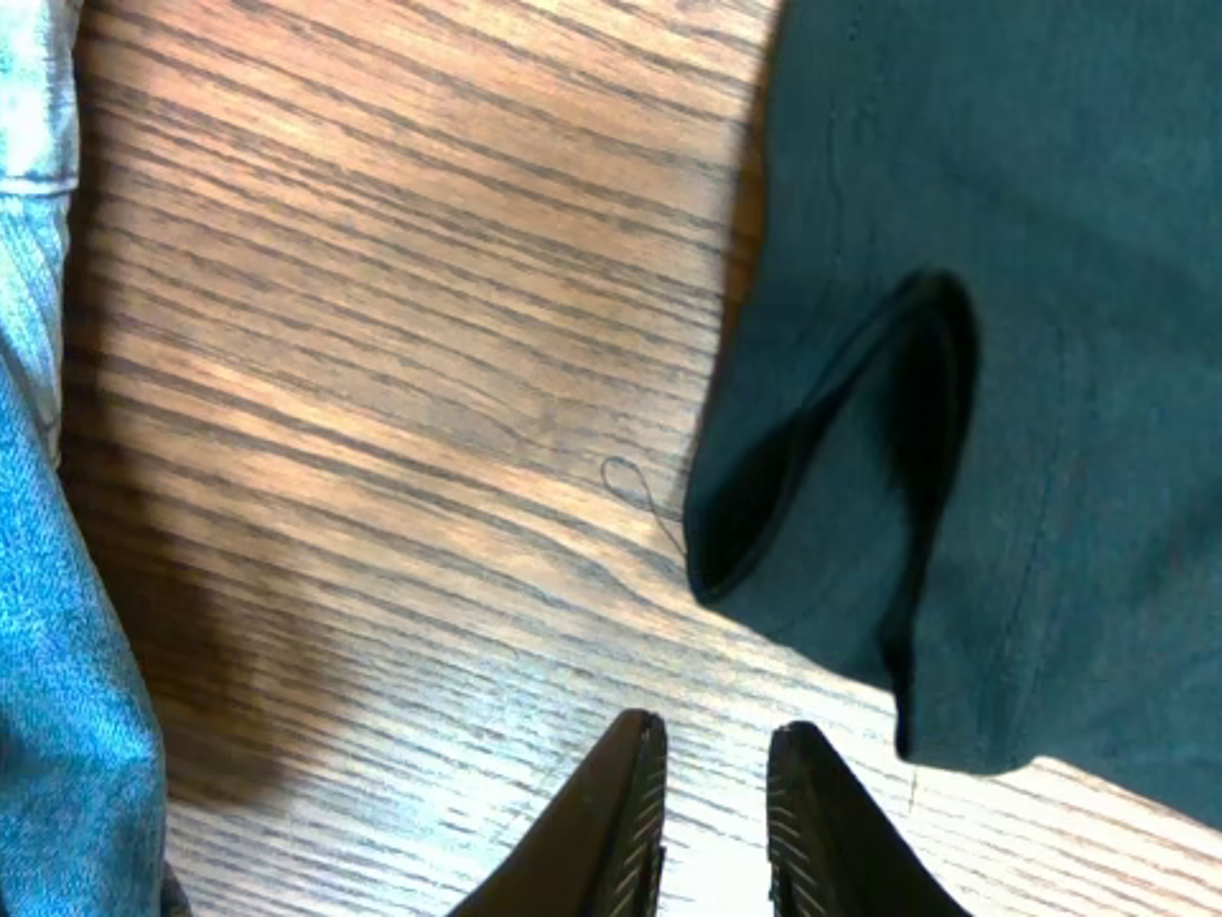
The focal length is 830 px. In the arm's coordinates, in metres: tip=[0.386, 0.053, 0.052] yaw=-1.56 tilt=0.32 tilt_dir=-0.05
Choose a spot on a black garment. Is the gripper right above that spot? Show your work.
Black garment: at (1113, 469)
Going straight down, the gripper lands at: (711, 600)
Gap right in the image ≈ 0.073 m
Gap up in the image ≈ 0.025 m
Image right, in the arm's axes = (cos(yaw), sin(yaw)) = (cos(-1.56), sin(-1.56)) = (0.011, -1.000)
Image up, in the arm's axes = (-sin(yaw), cos(yaw)) = (1.000, 0.011)
Move = gap right × image right + gap up × image up = 0.073 × (0.011, -1.000) + 0.025 × (1.000, 0.011) = (0.026, -0.073) m
Target = tip + move = (0.386, 0.053) + (0.026, -0.073) = (0.412, -0.020) m
Length of the move = √(0.026² + (-0.073)²) = 0.077 m
Lined up (within 0.02 m)? 0.077 ≥ 0.02, so no
